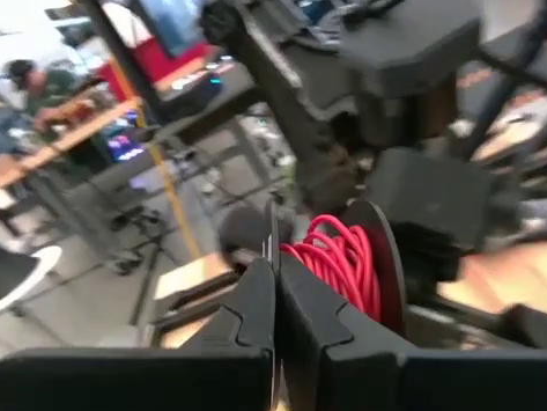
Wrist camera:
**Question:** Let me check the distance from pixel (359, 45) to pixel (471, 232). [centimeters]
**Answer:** I'd say 11 cm.

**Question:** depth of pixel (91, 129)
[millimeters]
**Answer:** It's 2097 mm away.

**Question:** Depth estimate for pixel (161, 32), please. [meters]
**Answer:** Somewhere near 0.73 m.

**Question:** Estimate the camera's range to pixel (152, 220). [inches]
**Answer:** Looks like 119 in.

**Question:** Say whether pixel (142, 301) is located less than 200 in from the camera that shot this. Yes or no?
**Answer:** Yes.

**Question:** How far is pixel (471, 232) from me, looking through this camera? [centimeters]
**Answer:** It's about 15 cm away.

